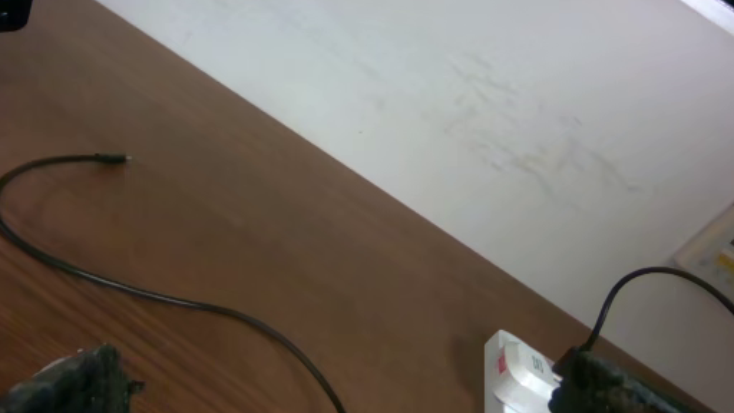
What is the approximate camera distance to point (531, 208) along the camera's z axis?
1.992 feet

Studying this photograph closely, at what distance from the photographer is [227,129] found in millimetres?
533

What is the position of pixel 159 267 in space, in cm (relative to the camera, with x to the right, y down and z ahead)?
(-14.6, 4.3, 32.1)

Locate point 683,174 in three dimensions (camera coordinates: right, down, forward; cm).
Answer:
(37.1, -3.8, 55.7)

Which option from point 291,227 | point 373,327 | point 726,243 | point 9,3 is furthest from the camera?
point 726,243

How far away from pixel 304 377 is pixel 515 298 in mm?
362

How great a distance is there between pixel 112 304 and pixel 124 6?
0.503m

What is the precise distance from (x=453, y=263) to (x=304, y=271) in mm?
237

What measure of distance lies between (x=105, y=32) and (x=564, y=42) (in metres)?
0.551

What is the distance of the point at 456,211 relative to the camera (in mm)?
629

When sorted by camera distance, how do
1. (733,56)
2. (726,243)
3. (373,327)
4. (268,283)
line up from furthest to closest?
(726,243) → (733,56) → (373,327) → (268,283)

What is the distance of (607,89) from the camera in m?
0.539

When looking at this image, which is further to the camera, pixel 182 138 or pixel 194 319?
pixel 182 138

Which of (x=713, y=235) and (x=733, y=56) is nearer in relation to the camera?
(x=733, y=56)

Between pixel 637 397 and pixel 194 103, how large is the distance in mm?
549

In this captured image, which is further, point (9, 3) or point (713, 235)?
point (713, 235)

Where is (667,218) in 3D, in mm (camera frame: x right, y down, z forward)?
(366, 15, 579)

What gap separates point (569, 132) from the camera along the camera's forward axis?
1.850 ft

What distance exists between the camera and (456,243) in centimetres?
62.9

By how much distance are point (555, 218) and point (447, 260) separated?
15.4 cm

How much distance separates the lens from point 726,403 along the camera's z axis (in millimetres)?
653

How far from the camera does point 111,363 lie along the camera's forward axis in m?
0.089

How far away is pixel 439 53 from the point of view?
55.9 centimetres
